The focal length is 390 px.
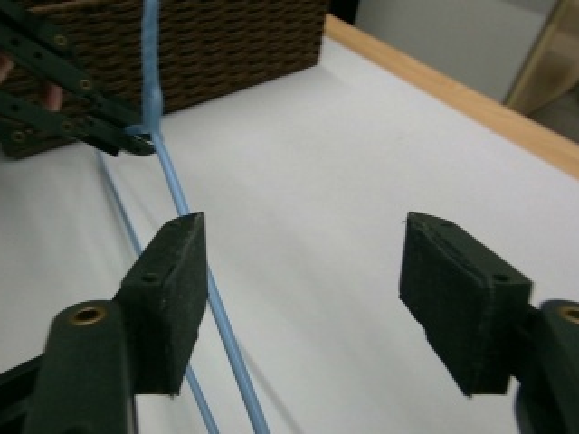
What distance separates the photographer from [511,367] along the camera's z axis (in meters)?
0.074

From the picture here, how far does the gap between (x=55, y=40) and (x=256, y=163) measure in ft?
0.668

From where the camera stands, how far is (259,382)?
23.7 centimetres

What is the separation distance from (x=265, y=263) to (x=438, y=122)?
26.9cm

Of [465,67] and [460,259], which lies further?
[465,67]

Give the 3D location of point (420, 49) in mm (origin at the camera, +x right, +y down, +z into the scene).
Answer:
(514, -659, 1566)

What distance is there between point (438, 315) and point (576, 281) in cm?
28.8

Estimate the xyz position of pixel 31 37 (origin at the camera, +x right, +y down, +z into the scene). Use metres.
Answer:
(-0.128, -0.090, 0.188)

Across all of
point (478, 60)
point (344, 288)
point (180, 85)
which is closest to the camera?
point (344, 288)

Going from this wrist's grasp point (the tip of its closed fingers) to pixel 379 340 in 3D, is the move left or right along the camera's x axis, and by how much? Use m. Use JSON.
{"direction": "right", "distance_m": 0.055}

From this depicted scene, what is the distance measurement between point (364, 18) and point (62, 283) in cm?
174.5

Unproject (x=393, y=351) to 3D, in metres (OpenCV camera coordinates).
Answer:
(0.067, 0.087, 0.256)

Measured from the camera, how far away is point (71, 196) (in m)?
0.328

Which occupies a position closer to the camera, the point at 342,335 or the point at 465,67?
the point at 342,335

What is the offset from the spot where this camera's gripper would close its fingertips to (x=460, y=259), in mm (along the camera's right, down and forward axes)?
(30, 2, -35)

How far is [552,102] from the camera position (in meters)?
1.648

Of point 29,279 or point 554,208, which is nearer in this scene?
point 29,279

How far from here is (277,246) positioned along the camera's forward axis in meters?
0.308

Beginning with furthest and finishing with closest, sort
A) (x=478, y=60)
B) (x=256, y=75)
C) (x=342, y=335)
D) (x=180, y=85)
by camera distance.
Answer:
(x=478, y=60)
(x=256, y=75)
(x=180, y=85)
(x=342, y=335)

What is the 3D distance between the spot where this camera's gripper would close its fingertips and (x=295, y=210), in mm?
223

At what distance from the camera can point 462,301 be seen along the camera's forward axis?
7.6 cm

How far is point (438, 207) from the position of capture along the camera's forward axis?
349 millimetres

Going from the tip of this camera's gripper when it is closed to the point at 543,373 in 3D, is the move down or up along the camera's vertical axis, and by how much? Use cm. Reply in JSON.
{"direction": "down", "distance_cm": 1.9}

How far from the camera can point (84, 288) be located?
0.269 metres

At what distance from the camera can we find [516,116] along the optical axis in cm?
49.6

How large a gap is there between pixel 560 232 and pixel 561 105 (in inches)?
64.42

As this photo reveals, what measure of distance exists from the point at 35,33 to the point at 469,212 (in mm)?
334
